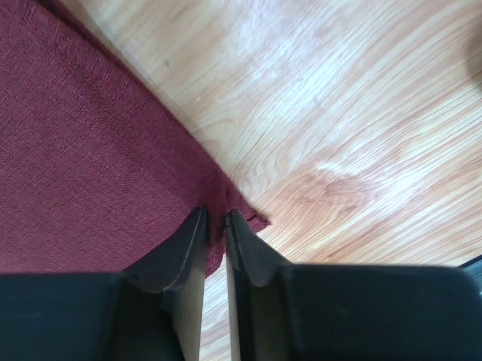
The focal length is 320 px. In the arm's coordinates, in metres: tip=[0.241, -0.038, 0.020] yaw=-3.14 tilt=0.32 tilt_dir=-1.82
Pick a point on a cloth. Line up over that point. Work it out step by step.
Cloth: at (57, 173)
Where the gripper would land: (213, 206)
Error right in the picture ≈ -0.068 m
Error up in the picture ≈ 0.021 m
Picture right, in the arm's axes = (cos(yaw), sin(yaw)) = (cos(-3.14), sin(-3.14)) = (-1.000, -0.002)
Picture up, in the arm's axes = (-sin(yaw), cos(yaw)) = (0.002, -1.000)
Move = error right × picture right + error up × picture up = -0.068 × (-1.000, -0.002) + 0.021 × (0.002, -1.000) = (0.068, -0.021) m
Target = tip + move = (0.241, -0.038) + (0.068, -0.021) = (0.309, -0.059) m
Length of the move = √(0.068² + (-0.021)²) = 0.071 m
Already lined up (within 0.02 m)? 0.071 ≥ 0.02, so no
